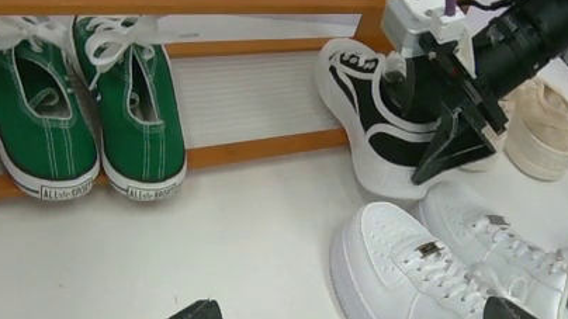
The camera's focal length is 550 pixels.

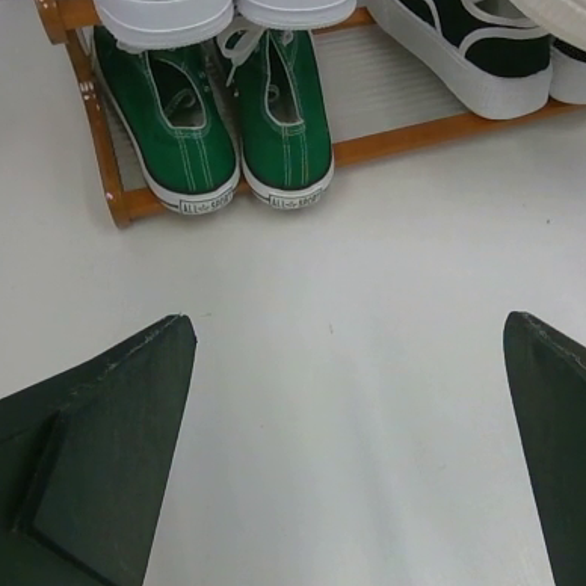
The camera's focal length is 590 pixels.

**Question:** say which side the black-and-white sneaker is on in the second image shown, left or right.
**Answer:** right

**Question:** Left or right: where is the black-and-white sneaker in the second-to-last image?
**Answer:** right

